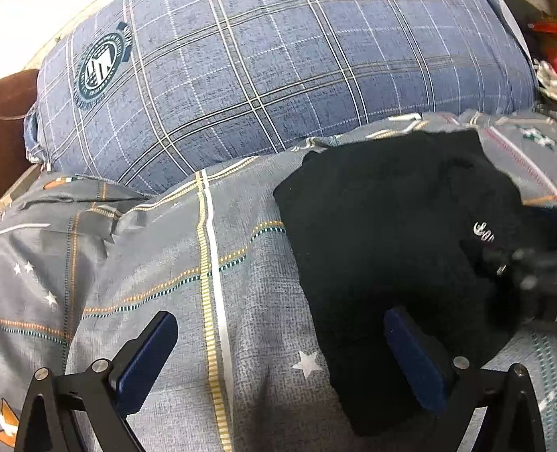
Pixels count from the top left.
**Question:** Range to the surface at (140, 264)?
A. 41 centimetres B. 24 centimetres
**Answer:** B. 24 centimetres

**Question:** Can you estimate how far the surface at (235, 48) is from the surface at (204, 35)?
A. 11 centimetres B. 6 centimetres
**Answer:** B. 6 centimetres

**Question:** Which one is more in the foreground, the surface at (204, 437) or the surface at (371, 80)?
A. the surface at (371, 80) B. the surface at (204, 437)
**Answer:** B. the surface at (204, 437)

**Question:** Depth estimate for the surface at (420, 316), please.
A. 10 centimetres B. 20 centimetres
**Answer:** A. 10 centimetres

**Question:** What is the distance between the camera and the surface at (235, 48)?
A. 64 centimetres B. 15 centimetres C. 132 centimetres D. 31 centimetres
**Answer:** D. 31 centimetres

